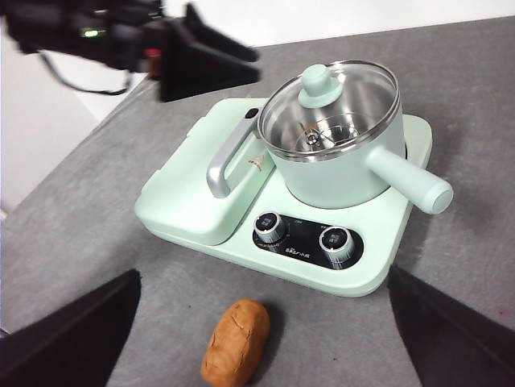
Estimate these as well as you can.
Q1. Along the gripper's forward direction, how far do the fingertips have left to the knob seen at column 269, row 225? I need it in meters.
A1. ~0.268 m

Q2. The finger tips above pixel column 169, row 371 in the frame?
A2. yes

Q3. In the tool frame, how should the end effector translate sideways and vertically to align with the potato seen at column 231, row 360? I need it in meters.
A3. left: 0.033 m; down: 0.213 m

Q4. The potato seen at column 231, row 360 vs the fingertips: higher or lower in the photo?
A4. lower

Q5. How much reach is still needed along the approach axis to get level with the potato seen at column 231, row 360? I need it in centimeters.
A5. ~17.1 cm

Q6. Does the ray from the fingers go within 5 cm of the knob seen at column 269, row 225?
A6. no

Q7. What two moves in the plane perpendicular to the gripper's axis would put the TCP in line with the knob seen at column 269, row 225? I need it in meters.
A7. right: 0.005 m; down: 0.113 m

